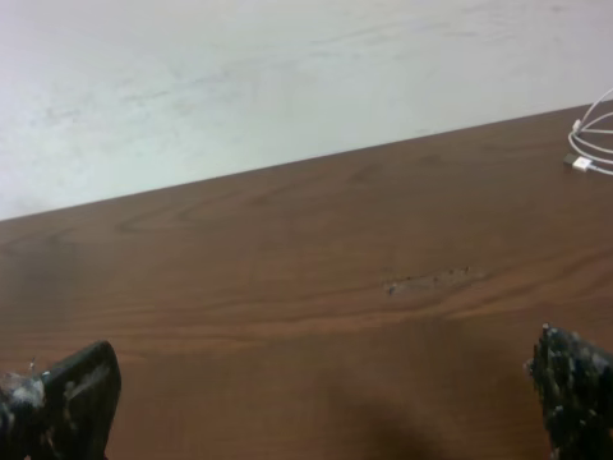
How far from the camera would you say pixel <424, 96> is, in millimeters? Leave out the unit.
566

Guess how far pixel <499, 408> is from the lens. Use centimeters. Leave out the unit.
24.3

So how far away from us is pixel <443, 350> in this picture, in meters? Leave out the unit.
0.287

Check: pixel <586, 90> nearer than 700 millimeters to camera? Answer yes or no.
yes

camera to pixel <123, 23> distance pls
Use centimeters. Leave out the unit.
53.6

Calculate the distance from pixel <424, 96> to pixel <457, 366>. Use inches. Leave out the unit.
16.0

